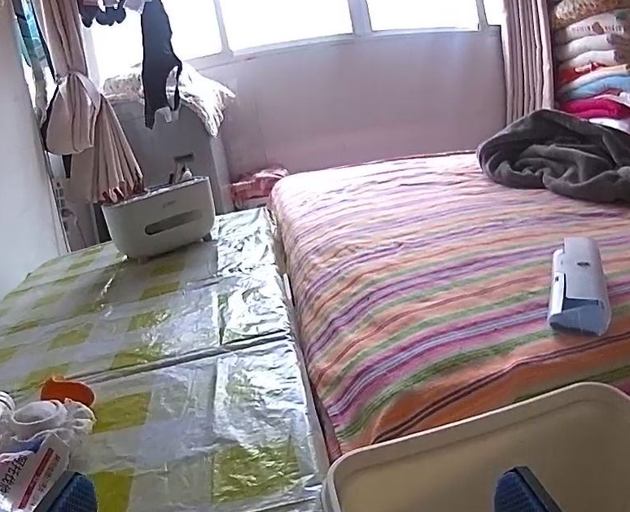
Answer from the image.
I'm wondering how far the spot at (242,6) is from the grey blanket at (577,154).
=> 2.31 metres.
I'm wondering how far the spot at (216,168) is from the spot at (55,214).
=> 0.80 metres.
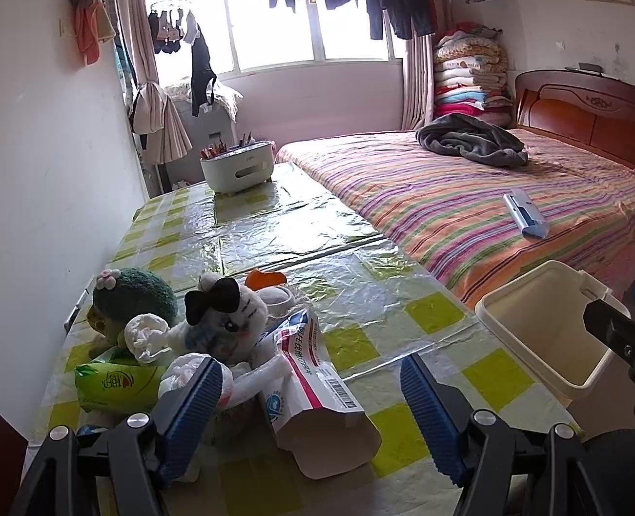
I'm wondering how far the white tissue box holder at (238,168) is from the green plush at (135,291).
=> 0.58 metres.
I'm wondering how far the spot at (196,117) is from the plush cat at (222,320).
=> 1.99 metres.
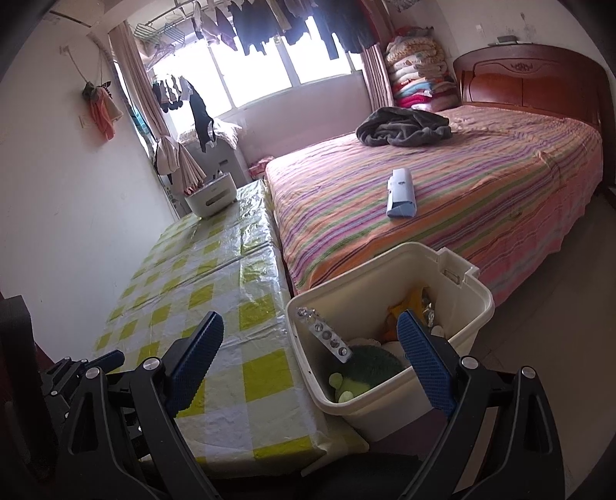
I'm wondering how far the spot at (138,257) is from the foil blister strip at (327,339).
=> 1.18 metres.
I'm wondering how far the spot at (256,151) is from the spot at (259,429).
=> 2.79 metres.
